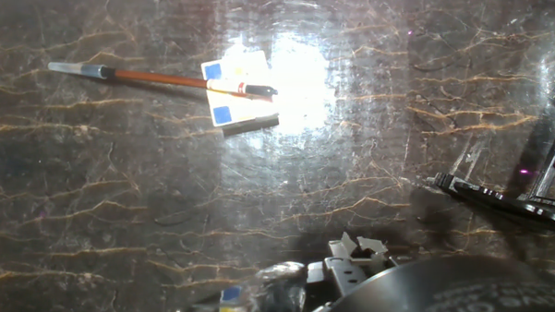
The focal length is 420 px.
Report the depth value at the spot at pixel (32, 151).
42.2 cm
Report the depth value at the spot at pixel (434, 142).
40.5 cm
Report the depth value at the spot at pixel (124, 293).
42.0 cm
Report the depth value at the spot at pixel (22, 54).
42.1 cm
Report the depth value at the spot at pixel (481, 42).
40.2 cm
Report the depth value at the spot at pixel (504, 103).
40.1 cm
